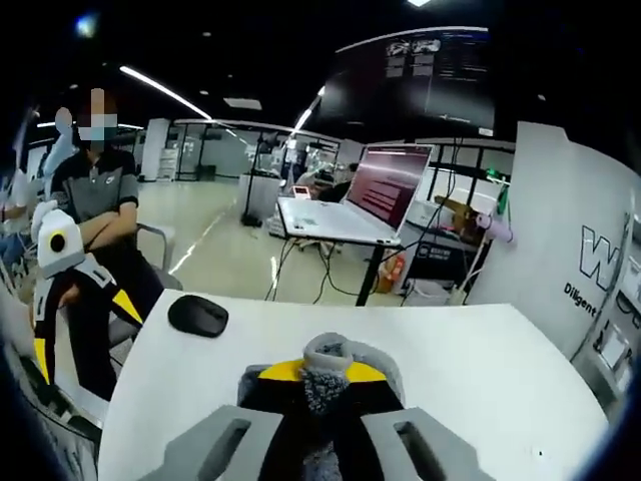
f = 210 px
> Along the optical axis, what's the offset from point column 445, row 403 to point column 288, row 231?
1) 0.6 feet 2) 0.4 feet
1
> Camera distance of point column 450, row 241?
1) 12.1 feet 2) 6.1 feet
2
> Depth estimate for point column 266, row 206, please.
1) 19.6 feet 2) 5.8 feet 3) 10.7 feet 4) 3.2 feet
3
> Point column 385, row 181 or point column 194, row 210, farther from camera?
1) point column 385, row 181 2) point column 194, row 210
2
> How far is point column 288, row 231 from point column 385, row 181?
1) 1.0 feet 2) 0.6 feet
1
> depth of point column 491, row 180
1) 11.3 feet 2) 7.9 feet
2
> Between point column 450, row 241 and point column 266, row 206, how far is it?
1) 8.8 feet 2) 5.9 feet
1
